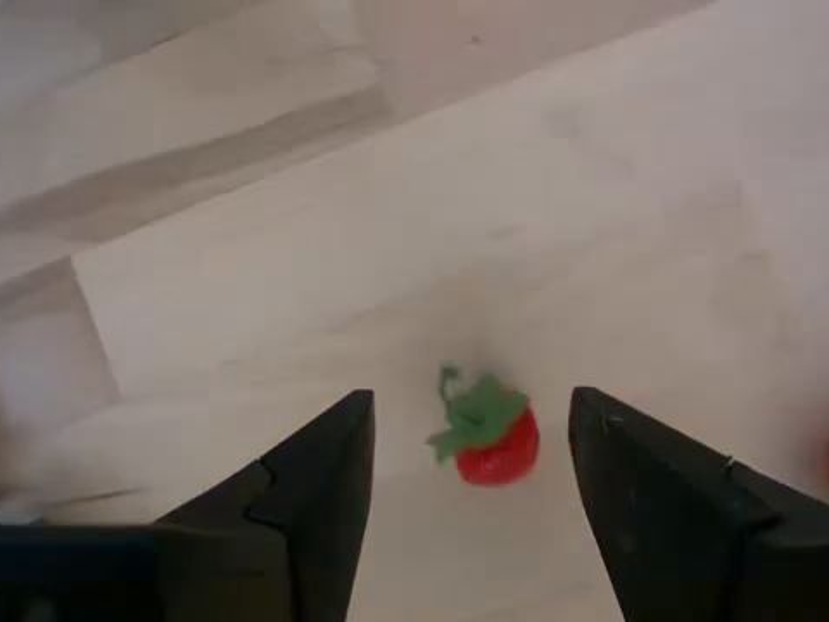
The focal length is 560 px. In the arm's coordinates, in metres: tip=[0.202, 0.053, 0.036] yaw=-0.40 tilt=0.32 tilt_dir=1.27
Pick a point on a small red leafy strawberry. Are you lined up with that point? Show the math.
Small red leafy strawberry: at (493, 439)
Going straight down, the gripper lands at: (450, 381)
Offset right in the picture ~ 0.011 m
Offset up in the picture ~ -0.014 m
Picture right, in the arm's axes = (cos(yaw), sin(yaw)) = (cos(-0.40), sin(-0.40)) = (0.921, -0.389)
Picture up, in the arm's axes = (-sin(yaw), cos(yaw)) = (0.389, 0.921)
Move = offset right * picture right + offset up * picture up = 0.011 * (0.921, -0.389) + (-0.014) * (0.389, 0.921) = (0.005, -0.017) m
New position = tip + move = (0.202, 0.053) + (0.005, -0.017) = (0.207, 0.036) m
Length of the move = sqrt(0.005**2 + (-0.017)**2) = 0.018 m
Lined up (within 0.02 m)? 0.018 < 0.02, so yes
